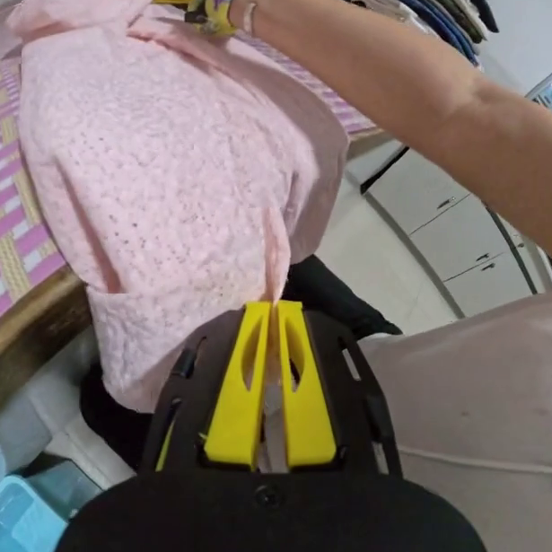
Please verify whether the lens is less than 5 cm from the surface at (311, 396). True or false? false
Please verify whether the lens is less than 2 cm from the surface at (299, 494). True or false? false
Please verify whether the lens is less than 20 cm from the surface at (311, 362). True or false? true
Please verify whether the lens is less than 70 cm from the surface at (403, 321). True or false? false
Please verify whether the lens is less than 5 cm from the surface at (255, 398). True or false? false
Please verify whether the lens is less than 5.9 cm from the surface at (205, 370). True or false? false
